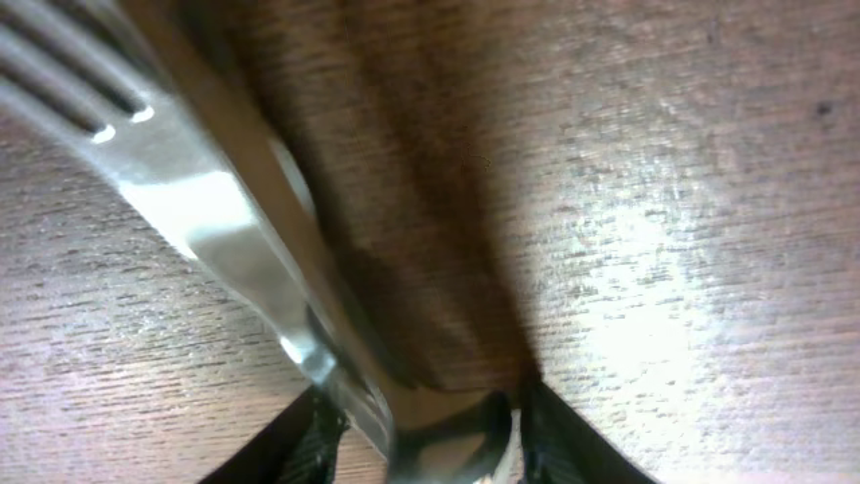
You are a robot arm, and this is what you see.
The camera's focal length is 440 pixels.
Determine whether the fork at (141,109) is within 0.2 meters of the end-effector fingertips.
yes

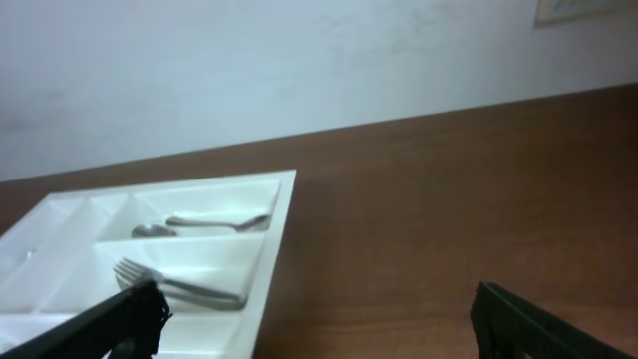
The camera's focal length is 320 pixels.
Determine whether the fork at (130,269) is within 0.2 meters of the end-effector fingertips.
no

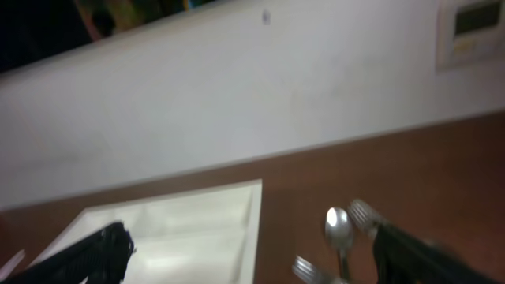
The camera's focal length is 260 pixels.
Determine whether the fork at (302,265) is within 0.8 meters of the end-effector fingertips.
yes

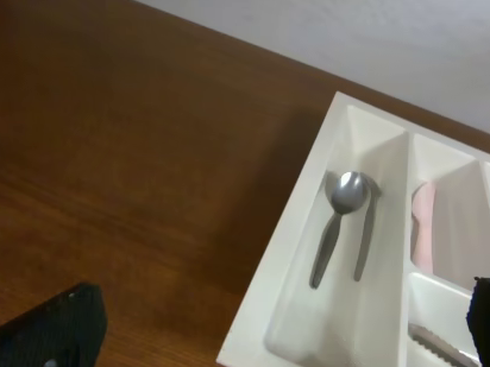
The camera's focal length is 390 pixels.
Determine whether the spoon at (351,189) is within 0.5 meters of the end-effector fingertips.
yes

